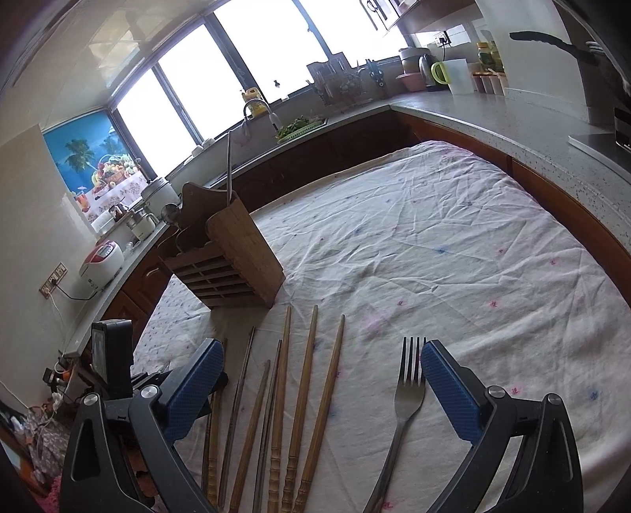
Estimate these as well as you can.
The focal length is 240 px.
[request] Does pixel column 197, row 96 appear closer to the camera than pixel column 351, row 434 in this picture?
[reply] Nope
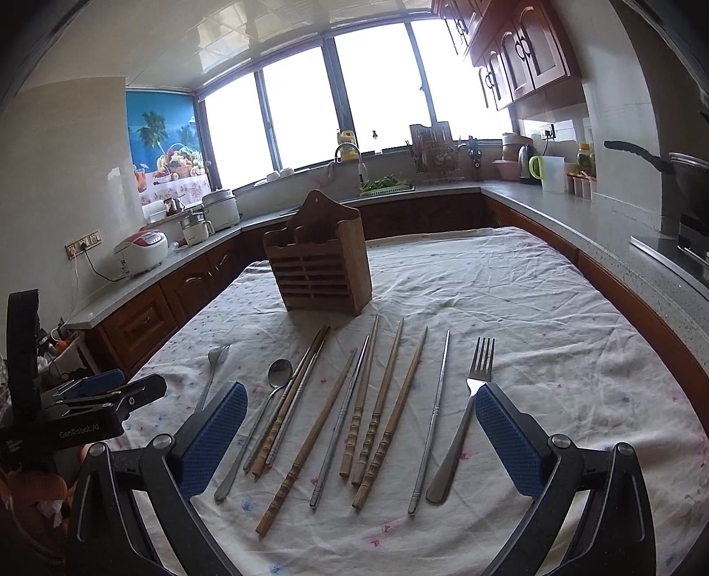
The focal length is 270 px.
[request] Does pixel column 542, row 178 appear closer to the camera than pixel column 271, row 413 in this picture?
[reply] Nope
